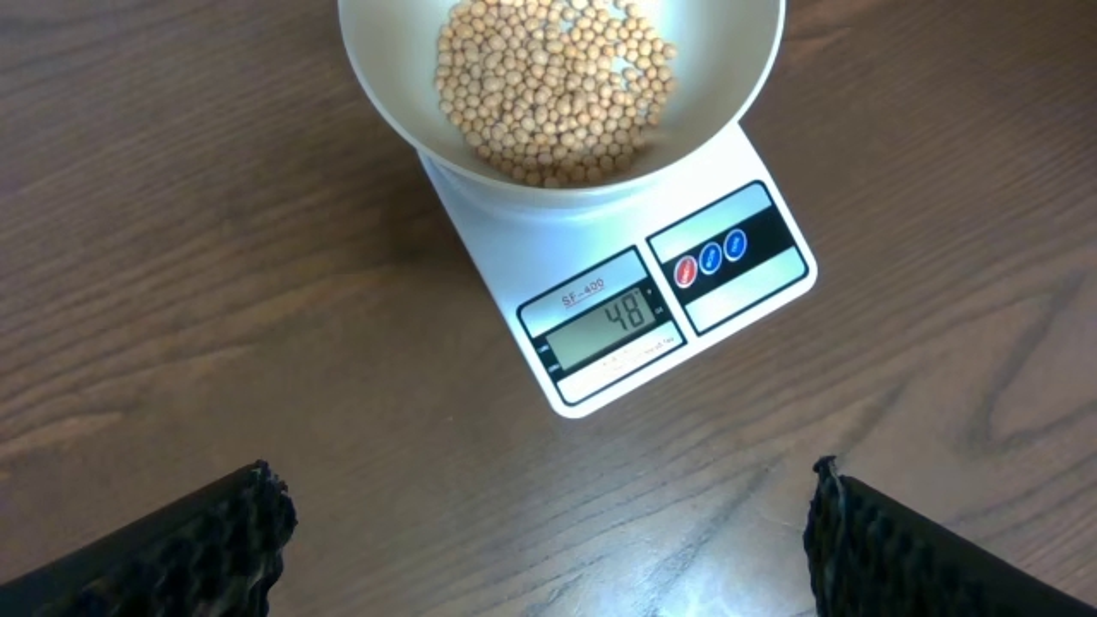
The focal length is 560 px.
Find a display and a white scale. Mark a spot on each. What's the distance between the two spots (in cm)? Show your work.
Display: at (588, 335), depth ≈ 27.1 cm
White scale: at (629, 281), depth ≈ 27.3 cm
Offset across the image ≈ 3.3 cm
Depth offset = 27.3 − 27.1 = 0.2 cm
Distance = √(offset across the image² + depth offset²) = √(3.3² + 0.2²) = 3.3 cm
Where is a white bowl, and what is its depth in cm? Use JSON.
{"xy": [722, 31], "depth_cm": 23.5}
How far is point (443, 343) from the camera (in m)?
0.287
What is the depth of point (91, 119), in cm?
30.8
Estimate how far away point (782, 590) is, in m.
0.268
